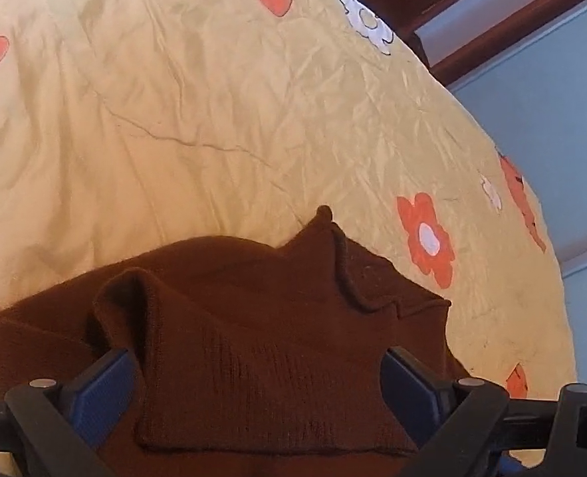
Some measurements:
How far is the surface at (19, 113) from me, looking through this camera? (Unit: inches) 8.1
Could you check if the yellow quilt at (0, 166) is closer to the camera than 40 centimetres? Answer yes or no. yes
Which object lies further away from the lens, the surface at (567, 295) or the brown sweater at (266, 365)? surface at (567, 295)
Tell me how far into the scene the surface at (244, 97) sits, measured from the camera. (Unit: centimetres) 34.5
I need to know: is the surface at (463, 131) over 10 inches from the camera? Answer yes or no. yes
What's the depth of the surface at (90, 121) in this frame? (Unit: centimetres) 23.7
